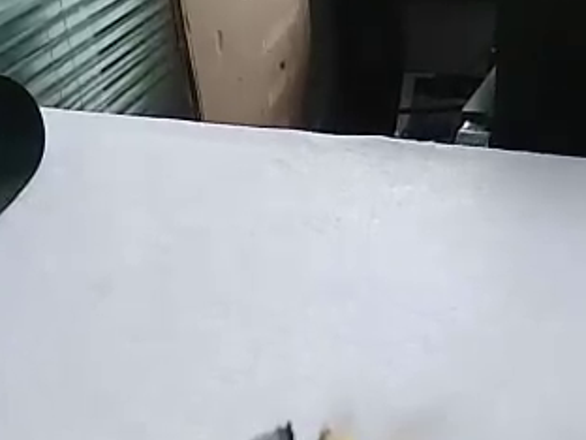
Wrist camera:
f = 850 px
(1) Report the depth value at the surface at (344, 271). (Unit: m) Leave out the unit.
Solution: 0.315
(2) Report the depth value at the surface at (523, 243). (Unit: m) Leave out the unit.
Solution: 0.330
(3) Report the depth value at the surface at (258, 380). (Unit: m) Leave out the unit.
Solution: 0.277
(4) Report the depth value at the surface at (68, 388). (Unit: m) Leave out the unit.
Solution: 0.272
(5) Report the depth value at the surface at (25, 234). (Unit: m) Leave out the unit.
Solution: 0.330
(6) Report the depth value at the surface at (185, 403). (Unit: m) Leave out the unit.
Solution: 0.269
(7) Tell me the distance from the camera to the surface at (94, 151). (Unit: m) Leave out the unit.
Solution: 0.375
